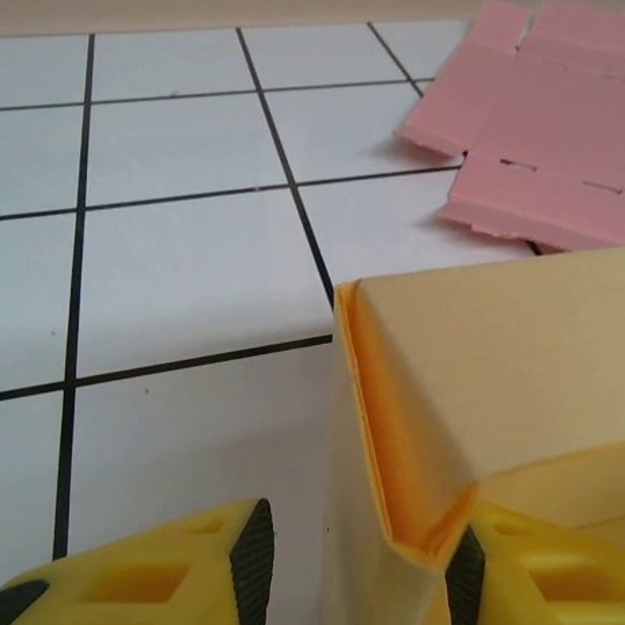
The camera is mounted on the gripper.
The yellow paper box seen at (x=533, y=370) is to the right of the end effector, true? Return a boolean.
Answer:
true
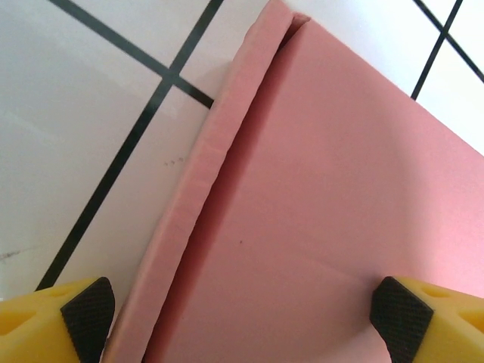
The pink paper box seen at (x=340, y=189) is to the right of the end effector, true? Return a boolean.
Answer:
true
